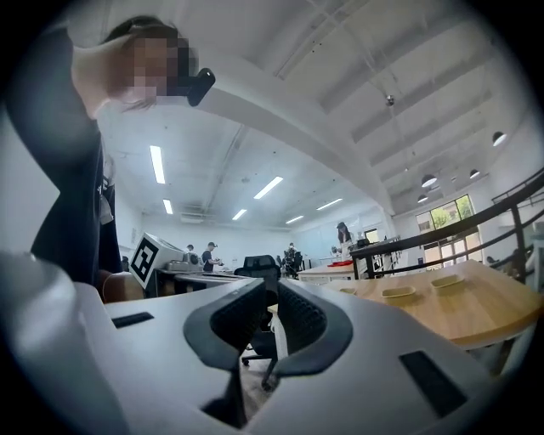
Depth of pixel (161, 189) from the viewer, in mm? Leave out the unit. 3511
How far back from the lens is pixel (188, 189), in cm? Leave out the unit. 389.9
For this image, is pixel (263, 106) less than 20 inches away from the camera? no
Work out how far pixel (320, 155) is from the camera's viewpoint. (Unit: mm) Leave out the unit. 1442
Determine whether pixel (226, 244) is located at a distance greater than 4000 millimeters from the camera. yes
